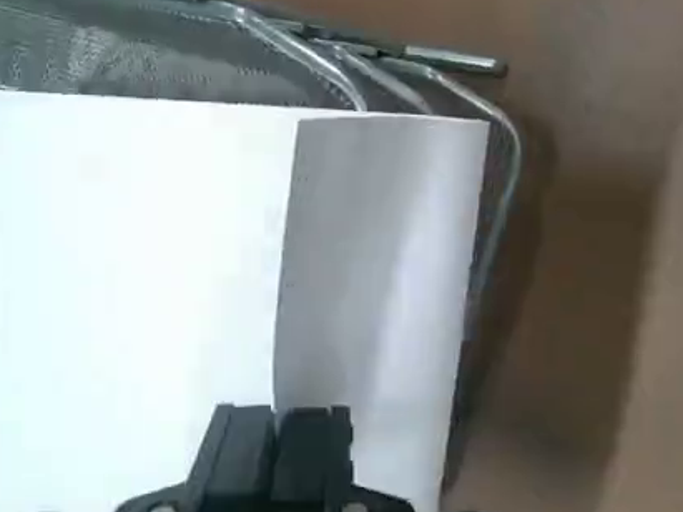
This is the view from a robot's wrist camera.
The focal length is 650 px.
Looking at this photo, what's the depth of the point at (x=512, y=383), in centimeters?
36.4 cm.

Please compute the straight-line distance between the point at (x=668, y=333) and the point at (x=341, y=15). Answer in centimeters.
26.0 cm.

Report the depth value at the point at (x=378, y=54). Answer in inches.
12.1 in.

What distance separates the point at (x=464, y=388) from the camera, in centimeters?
38.1 cm.

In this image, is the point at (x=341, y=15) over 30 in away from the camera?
No.

